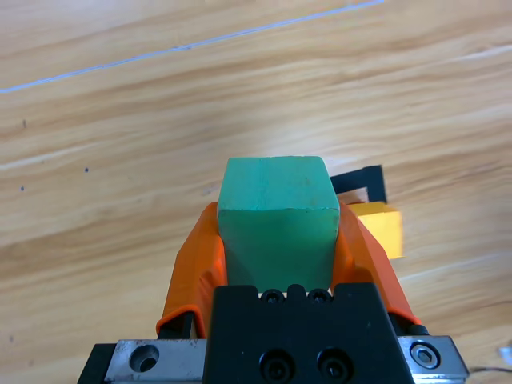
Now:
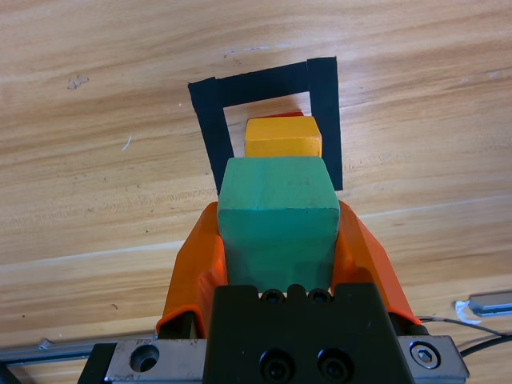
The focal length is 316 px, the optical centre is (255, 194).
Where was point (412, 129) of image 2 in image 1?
[439, 206]
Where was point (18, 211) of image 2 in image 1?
[142, 291]
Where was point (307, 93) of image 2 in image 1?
[367, 187]
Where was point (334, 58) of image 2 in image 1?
[383, 164]
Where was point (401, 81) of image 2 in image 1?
[426, 175]
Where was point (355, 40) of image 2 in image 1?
[395, 153]
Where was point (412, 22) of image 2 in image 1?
[427, 141]
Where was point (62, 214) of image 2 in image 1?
hidden
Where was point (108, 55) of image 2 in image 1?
hidden
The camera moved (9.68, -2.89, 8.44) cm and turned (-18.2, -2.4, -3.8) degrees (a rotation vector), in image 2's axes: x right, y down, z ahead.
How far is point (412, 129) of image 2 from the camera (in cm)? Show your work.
Match in image 1: (439, 206)
Lens distortion: small
Without the rotation = (439, 206) rotated by (18.2, 2.4, 3.8) degrees = (466, 116)
Disparity in x = 466 - 412 = 54 px
Pixels from centre = 466 - 255 = 211 px
Depth = (focal length * move right - pixels from centre * move ahead) / disparity = (316 * 9.68 - 211 * 8.44) / 54 = (3058.88 - 1780.84) / 54 = 1278.04 / 54 = 23.7 cm
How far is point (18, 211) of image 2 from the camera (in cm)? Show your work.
Match in image 1: (142, 291)
Lens distortion: small
Without the rotation = (142, 291) rotated by (18.2, 2.4, 3.8) degrees = (158, 180)
Disparity in x = 158 - 18 = 140 px
Pixels from centre = 158 - 255 = -97 px
Depth = (focal length * move right - pixels from centre * move ahead) / disparity = (316 * 9.68 - (-97) * 8.44) / 140 = (3058.88 - (-818.68)) / 140 = 3877.56 / 140 = 27.7 cm
